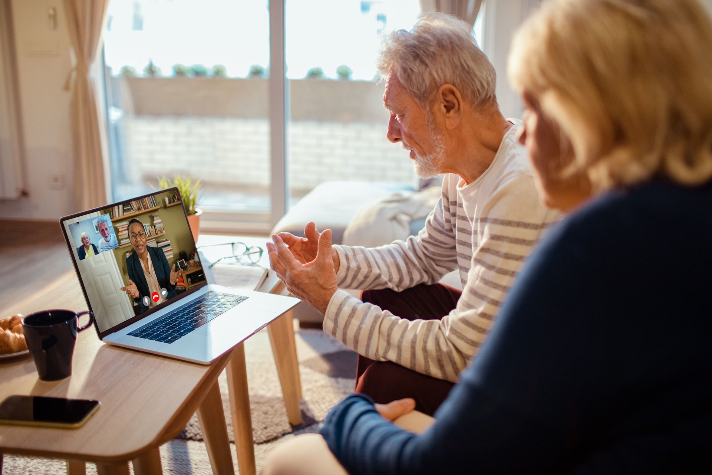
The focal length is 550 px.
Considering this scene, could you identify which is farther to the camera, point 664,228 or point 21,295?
point 21,295

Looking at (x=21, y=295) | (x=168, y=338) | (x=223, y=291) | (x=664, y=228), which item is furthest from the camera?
(x=21, y=295)

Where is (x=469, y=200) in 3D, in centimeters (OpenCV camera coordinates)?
(25, -8, 121)

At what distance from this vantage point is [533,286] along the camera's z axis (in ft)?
1.60

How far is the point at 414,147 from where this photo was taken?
4.20 ft

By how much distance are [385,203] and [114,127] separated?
2.55 meters

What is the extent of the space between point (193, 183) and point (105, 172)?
0.58 metres

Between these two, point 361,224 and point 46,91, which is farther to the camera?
point 46,91

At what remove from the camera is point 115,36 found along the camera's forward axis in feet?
12.4

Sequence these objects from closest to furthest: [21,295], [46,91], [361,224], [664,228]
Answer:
[664,228], [361,224], [21,295], [46,91]

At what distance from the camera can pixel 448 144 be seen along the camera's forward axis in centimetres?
121

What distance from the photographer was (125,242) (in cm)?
107

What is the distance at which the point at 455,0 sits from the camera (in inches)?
127

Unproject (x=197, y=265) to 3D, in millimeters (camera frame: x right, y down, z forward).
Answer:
(-361, 64, 1262)

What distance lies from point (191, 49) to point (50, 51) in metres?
0.92

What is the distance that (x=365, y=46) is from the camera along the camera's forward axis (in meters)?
3.63

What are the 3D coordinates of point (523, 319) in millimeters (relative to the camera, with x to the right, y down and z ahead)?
(147, 72, 488)

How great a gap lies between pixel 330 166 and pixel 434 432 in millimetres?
3501

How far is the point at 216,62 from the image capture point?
12.4 ft

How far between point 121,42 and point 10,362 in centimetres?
342

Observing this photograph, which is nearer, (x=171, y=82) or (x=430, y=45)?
(x=430, y=45)

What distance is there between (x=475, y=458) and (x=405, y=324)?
1.85ft

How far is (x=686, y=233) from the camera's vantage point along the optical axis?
1.52ft
